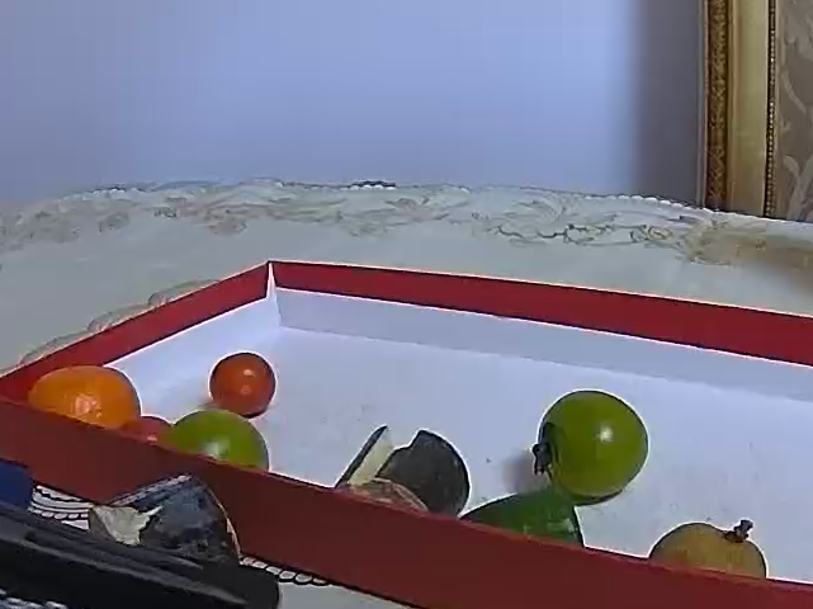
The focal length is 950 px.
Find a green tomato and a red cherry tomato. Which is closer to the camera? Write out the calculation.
Green tomato: pixel (592, 434), depth ≈ 29.7 cm
Red cherry tomato: pixel (240, 383), depth ≈ 37.1 cm
Depths: 29.7 < 37.1
Closer to the camera: green tomato
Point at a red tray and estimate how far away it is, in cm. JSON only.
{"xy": [804, 418], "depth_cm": 35.3}
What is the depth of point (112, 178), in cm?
123.3
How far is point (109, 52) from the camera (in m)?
1.162
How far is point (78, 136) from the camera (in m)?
1.222
